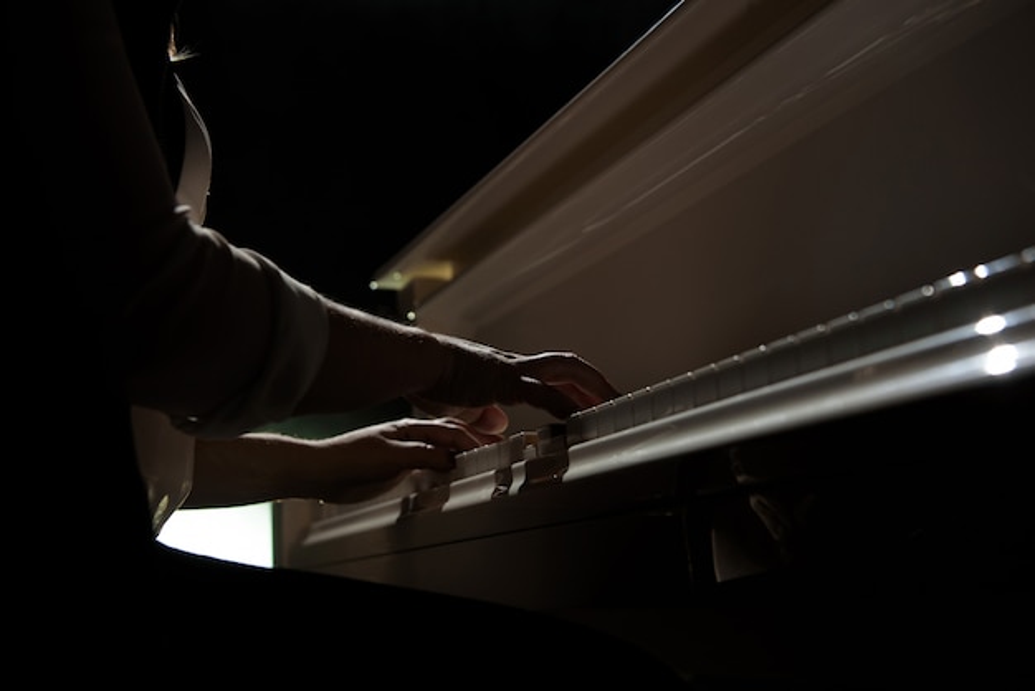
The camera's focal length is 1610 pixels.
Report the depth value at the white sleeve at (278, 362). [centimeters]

134.6 cm

